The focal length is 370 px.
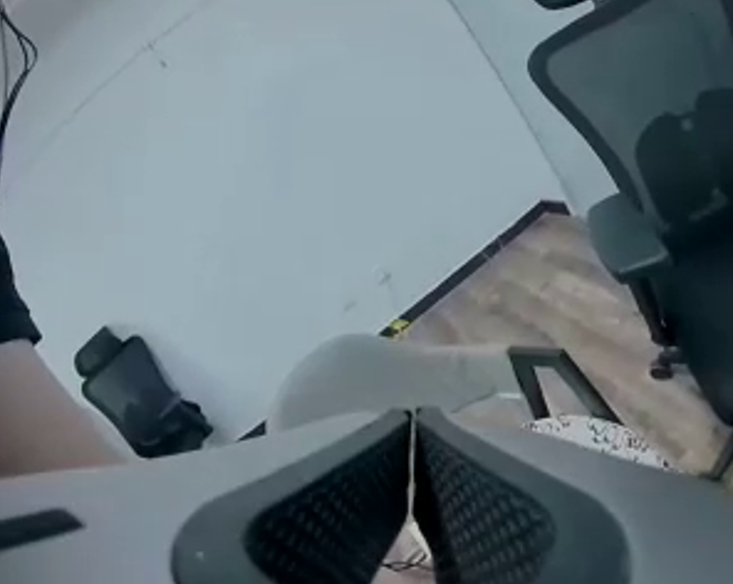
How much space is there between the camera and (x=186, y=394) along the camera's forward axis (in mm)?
2228

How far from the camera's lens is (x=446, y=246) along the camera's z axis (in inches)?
85.52

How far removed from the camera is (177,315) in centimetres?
209.4

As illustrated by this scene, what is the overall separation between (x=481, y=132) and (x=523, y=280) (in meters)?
0.891

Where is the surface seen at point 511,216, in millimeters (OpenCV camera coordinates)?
(889, -454, 2161)

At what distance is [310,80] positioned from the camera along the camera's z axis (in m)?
1.785

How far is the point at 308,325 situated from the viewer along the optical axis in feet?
7.261

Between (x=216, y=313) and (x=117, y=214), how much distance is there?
2.551 feet

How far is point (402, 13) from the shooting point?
1685 millimetres

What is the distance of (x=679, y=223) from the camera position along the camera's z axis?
0.665 meters

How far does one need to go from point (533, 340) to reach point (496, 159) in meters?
1.122

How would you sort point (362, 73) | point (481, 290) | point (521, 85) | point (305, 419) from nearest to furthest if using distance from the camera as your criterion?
point (305, 419) < point (521, 85) < point (362, 73) < point (481, 290)

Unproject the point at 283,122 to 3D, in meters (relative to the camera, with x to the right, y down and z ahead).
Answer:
(-0.457, -0.878, 1.847)

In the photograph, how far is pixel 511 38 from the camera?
136.2 cm

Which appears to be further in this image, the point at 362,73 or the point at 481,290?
the point at 481,290

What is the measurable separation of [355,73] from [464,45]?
2.111 ft

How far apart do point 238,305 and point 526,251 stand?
166.8 cm

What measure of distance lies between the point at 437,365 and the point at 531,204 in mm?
1836

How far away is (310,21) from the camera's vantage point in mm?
1680

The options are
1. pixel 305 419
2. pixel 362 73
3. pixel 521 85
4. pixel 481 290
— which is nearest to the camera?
pixel 305 419

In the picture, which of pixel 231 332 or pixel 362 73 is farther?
pixel 231 332

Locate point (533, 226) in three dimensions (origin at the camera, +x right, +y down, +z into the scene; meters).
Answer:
(1.040, -0.394, 2.166)
